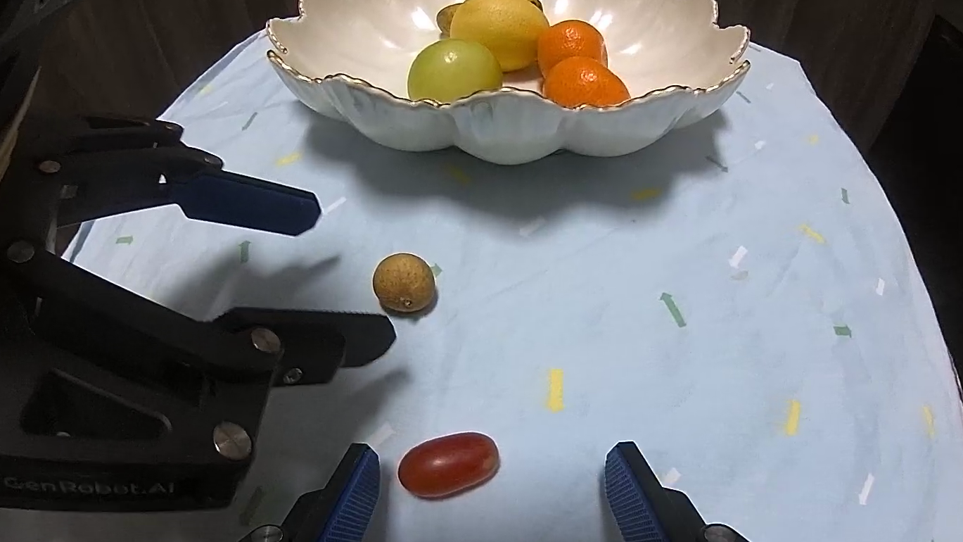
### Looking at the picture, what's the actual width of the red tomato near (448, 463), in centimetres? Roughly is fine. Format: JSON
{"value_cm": 2}

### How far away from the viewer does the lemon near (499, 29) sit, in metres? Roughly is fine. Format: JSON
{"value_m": 0.20}

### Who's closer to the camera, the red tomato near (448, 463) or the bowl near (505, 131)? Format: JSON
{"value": "red tomato"}

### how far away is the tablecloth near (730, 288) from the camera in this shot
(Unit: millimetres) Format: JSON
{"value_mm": 165}

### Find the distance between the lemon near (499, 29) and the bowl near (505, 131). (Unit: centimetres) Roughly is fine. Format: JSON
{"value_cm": 11}

